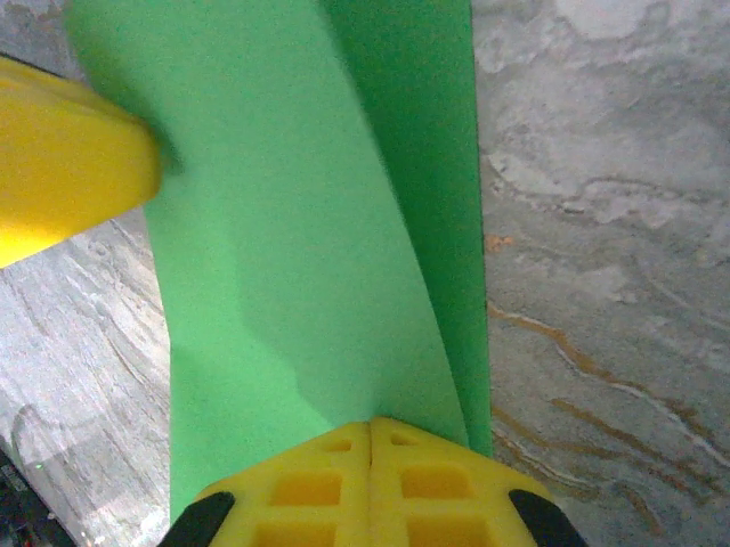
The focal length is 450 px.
The estimated depth of pixel column 371, row 454 from the camera is 8 cm.
Pixel column 706, row 457 is at a depth of 6 cm.
The Euclidean distance from pixel column 526, row 185 to pixel column 351, row 369 measures 5 cm.
